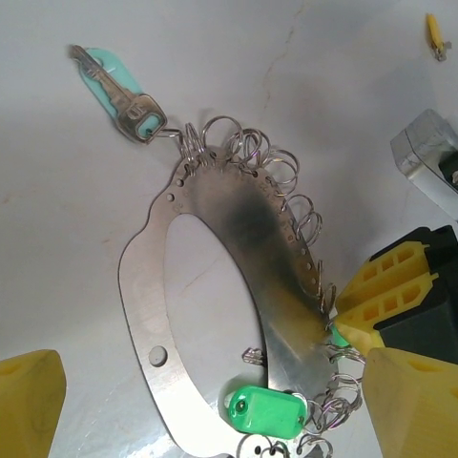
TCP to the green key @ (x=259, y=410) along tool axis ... 6 centimeters
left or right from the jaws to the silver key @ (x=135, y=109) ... left
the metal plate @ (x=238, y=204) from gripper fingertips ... 13 centimeters
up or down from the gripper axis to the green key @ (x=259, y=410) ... down
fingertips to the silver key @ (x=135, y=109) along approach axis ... 12 centimeters
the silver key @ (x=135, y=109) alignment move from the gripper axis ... left by 4 centimeters and up by 5 centimeters
